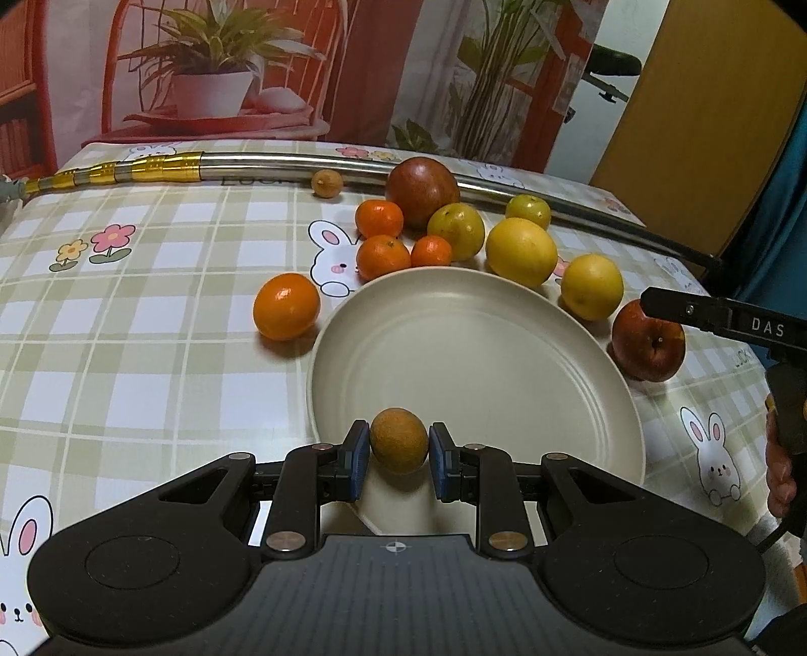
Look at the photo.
Which is nearest the camera out of the large dark red apple near <648, 349> and the small brown fruit near <326, 183>? Return JSON.
Answer:
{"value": "large dark red apple"}
Which is nearest the camera out of the cream plate near <466, 349> and the orange near <287, 304>? Return JSON.
Answer:
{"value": "orange"}
Measured side to side, is the orange near <287, 304> larger than 60 millimeters? Return JSON.
Answer:
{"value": false}
Find the real distance, not the image one, between the large dark red apple near <648, 349> and the orange near <287, 304>. Answer in mm. Return JSON.
Answer:
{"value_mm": 248}
